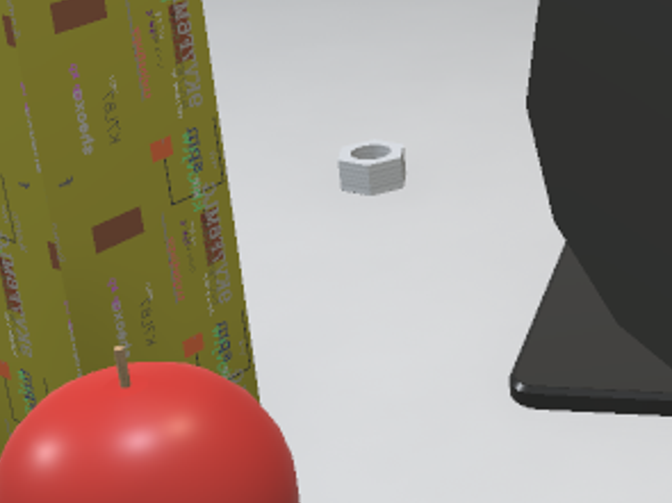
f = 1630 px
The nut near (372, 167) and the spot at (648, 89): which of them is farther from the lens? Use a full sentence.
As for the nut near (372, 167) and the spot at (648, 89), the farther away is the nut near (372, 167).
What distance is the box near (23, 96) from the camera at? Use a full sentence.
The estimated depth of the box near (23, 96) from the camera is 42.6 centimeters.
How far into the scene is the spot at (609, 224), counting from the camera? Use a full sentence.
In camera coordinates, the spot at (609, 224) has a depth of 27.9 centimeters.
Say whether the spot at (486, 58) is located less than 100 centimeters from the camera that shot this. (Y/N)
Y
